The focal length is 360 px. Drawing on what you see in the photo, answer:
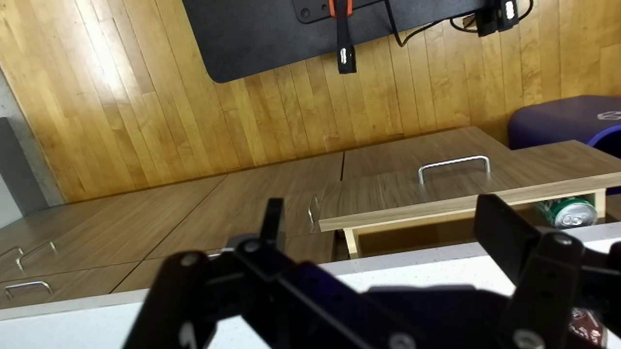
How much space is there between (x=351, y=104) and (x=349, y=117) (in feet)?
0.144

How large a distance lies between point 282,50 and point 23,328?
680 millimetres

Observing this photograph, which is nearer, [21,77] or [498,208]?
[498,208]

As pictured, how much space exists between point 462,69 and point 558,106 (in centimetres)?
30.5

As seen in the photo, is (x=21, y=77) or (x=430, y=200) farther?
(x=21, y=77)

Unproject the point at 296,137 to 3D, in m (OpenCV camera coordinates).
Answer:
(-0.061, -0.137, 1.318)

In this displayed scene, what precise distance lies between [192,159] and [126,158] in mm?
283

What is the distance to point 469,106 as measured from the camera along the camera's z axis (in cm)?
121.2

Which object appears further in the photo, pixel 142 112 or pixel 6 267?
pixel 142 112

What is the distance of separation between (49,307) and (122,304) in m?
0.166

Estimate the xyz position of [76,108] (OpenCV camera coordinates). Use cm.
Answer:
(-92.7, -25.9, 139.6)

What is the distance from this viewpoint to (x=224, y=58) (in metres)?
0.541

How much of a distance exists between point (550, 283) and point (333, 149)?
48.56 inches

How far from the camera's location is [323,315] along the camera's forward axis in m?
0.080

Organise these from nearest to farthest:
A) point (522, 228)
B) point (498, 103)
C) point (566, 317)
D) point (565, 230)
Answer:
point (566, 317) → point (522, 228) → point (565, 230) → point (498, 103)

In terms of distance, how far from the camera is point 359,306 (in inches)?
3.19

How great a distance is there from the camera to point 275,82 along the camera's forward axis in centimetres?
126.4

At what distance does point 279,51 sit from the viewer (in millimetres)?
535

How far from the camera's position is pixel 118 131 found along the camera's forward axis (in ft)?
4.626

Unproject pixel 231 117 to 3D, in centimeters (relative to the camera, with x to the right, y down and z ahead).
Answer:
(-30.3, -21.4, 132.6)

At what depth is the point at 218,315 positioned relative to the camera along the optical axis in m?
0.114

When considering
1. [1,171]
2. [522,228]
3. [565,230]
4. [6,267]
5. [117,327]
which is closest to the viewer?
[522,228]

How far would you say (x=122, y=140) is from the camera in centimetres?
142.2
